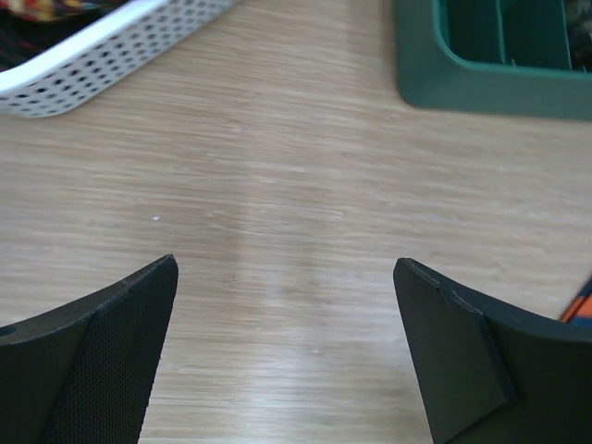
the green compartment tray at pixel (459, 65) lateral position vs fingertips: Right by 116 mm.
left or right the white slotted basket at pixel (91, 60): Left.
